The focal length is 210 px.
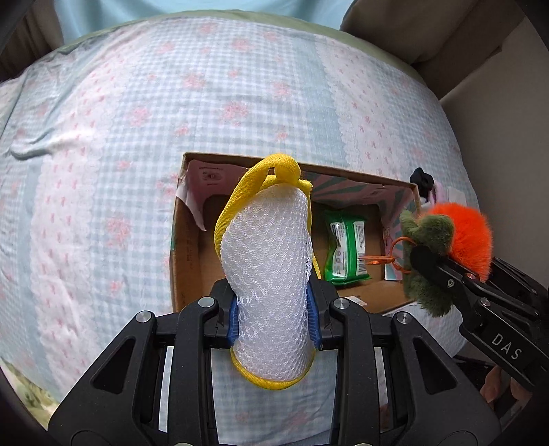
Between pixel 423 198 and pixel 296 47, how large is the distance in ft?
1.51

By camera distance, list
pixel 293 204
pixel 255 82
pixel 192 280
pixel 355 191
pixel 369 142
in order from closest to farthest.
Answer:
pixel 293 204 < pixel 192 280 < pixel 355 191 < pixel 255 82 < pixel 369 142

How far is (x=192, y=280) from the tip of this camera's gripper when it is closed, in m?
0.13

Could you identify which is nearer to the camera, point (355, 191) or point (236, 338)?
point (236, 338)

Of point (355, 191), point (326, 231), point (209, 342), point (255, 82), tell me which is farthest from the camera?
point (255, 82)

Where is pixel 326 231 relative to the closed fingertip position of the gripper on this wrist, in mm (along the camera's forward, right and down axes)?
(184, 78, -3)

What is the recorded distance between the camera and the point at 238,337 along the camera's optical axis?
7.7 cm

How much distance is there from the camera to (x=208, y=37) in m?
0.35

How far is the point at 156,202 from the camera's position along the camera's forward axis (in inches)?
10.50

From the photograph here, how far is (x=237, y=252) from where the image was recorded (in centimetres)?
8.8

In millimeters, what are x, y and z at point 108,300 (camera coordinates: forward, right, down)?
(214, -239, 130)

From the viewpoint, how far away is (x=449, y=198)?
424 millimetres

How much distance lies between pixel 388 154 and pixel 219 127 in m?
0.34

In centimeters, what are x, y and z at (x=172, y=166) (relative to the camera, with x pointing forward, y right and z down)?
(28.4, -15.2, -6.5)

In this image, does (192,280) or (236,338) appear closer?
(236,338)

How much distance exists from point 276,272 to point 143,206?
25.8 centimetres

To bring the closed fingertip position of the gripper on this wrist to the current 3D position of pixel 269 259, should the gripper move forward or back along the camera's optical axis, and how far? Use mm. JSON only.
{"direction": "back", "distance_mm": 44}

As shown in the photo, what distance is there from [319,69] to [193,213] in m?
0.42

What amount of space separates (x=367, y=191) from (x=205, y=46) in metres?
0.45

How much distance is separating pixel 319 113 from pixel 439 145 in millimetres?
410

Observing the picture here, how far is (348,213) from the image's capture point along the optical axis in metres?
0.33

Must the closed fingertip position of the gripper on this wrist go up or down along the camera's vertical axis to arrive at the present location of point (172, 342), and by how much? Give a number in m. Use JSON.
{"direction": "down", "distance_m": 0.018}

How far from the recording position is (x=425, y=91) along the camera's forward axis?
0.53m

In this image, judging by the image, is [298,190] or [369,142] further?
[369,142]

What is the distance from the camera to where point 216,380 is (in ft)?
0.73

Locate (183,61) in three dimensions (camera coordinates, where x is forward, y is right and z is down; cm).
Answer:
(32.7, -18.8, -30.5)

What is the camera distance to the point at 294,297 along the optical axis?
0.09 meters
